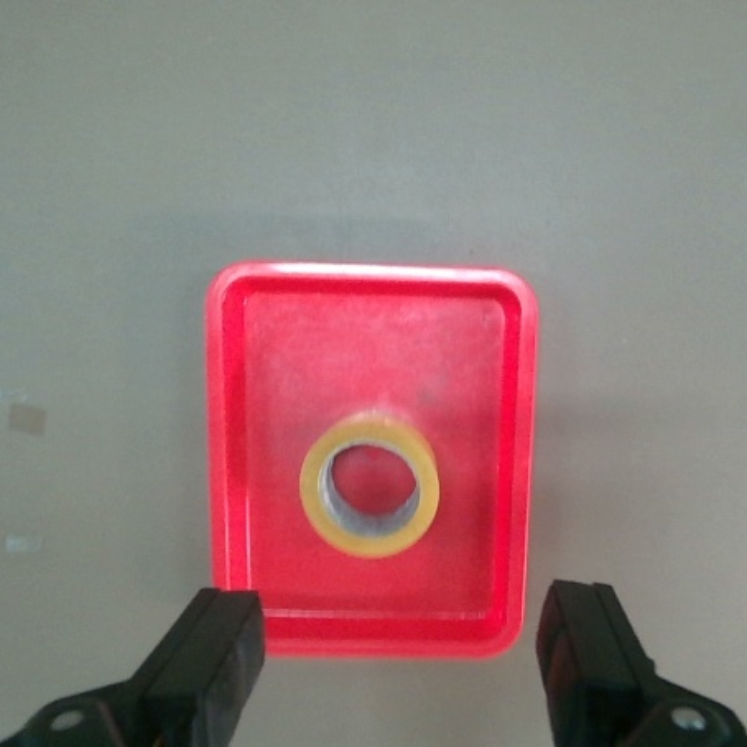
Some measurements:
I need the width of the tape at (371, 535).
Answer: ~4.3 in
